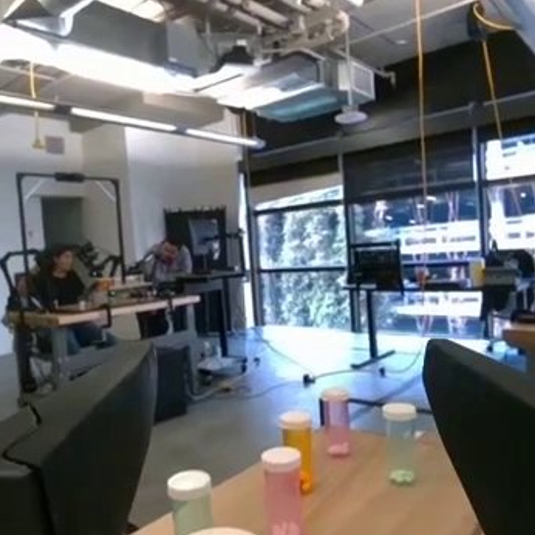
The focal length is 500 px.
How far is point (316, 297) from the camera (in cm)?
514.0
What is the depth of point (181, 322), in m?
4.059
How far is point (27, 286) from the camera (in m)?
3.499
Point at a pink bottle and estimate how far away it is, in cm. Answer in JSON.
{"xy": [336, 395], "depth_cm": 48.1}
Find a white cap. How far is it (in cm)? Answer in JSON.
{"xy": [187, 486], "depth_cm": 30.1}
